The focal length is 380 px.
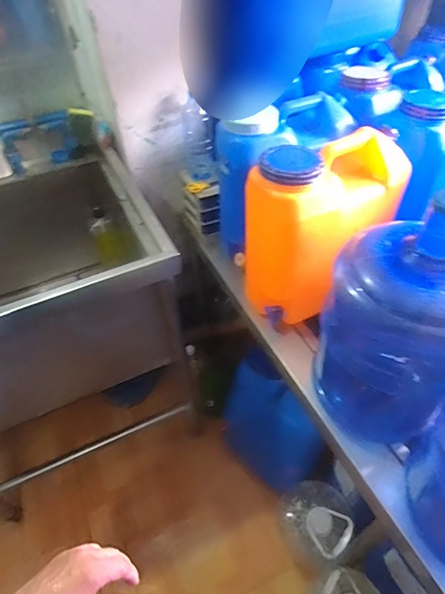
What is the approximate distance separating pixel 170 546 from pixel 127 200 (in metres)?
1.125

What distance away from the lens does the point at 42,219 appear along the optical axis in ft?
4.536

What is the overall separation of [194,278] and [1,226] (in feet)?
2.350

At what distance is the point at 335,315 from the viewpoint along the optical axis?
0.656 meters

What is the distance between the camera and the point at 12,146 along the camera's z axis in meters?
1.129

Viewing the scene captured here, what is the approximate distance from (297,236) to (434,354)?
0.323 metres

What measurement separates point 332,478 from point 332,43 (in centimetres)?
126.7

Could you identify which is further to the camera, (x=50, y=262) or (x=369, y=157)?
(x=50, y=262)

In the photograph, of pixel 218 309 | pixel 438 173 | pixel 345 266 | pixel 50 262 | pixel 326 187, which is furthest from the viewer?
pixel 218 309

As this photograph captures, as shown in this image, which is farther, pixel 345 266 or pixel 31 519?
pixel 31 519

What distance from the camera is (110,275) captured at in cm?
79.5

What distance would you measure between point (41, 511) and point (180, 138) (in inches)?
53.04

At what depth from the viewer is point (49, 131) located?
1.184 m

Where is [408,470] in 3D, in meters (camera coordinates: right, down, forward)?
(0.320, 0.298, 0.657)

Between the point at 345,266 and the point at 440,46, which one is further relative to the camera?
the point at 440,46

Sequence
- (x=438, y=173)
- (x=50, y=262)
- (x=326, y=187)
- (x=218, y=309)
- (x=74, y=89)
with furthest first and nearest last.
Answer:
1. (x=218, y=309)
2. (x=50, y=262)
3. (x=74, y=89)
4. (x=438, y=173)
5. (x=326, y=187)

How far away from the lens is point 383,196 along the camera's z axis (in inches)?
32.00

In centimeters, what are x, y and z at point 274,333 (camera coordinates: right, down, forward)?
(13.6, 9.6, 99.3)

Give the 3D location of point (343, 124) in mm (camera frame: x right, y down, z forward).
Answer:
(296, -422, 935)

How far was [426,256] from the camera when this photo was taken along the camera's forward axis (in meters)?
0.547

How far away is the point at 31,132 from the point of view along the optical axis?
114.7 centimetres

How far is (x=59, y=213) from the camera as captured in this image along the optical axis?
4.547 feet

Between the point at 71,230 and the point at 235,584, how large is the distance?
1307 millimetres
